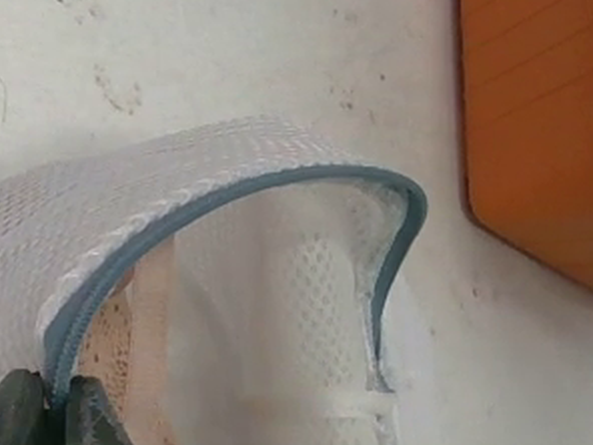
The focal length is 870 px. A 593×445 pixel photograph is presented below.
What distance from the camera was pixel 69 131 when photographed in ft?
1.06

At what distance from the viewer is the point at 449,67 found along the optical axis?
0.56m

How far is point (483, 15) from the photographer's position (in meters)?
0.55

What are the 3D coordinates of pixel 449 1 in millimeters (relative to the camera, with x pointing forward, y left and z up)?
(587, -90, 136)

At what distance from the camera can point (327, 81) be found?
464 mm

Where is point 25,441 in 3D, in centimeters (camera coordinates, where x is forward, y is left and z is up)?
(10.3, 3.4, -2.7)

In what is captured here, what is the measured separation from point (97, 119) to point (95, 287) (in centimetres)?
20.9

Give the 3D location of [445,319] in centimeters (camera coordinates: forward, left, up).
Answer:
(49.1, -7.6, -5.3)

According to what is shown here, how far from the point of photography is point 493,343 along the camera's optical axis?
1.714 ft

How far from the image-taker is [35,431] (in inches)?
4.40

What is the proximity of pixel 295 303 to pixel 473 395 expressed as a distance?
285mm

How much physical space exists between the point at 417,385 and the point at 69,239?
1.071 ft

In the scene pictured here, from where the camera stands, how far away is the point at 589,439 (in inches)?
22.94

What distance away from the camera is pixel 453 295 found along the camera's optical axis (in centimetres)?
50.4

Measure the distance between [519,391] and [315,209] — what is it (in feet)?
1.12

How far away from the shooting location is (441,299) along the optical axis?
49.3 cm

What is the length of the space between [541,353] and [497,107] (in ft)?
0.50
